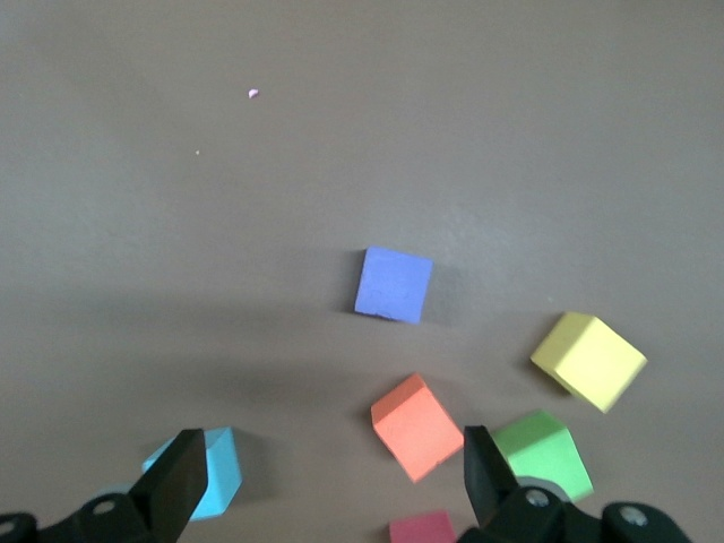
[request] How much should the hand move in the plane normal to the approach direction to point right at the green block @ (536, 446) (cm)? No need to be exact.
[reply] right 16 centimetres and down 12 centimetres
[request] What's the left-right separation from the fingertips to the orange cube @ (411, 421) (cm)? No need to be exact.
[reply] right 5 centimetres
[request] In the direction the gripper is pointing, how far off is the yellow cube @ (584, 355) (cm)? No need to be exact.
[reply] 22 centimetres
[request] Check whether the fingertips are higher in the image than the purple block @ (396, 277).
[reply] no
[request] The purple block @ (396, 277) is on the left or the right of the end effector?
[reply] right
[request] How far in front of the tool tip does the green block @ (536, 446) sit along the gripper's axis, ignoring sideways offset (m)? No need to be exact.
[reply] 0.20 metres
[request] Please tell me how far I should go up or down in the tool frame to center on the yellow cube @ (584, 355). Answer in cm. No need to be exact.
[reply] down 4 centimetres
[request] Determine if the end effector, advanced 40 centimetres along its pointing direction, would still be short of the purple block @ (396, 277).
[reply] no
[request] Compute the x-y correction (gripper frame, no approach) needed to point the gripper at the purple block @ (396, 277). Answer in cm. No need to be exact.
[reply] right 4 centimetres and up 3 centimetres
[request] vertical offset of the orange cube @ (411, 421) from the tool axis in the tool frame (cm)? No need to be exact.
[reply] down 10 centimetres
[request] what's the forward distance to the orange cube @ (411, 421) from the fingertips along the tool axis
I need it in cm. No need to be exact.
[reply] 21 centimetres
